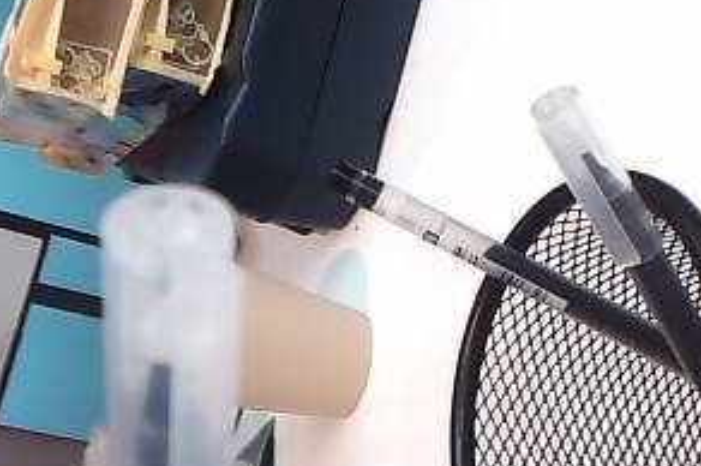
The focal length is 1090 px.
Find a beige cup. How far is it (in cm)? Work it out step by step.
Position in the image: (303, 366)
Opposite edges: (300, 414), (308, 292)
Size in pixels = sqrt((308 - 300)^2 + (414 - 292)^2) = 122 px
Physical size: about 5.7 cm
Distance = focal length * physical size / size in pixels = 1090 * 5.7 / 122 = 50.9 cm
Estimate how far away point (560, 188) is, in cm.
23.5
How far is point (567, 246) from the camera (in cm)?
24.2
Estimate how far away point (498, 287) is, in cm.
25.0
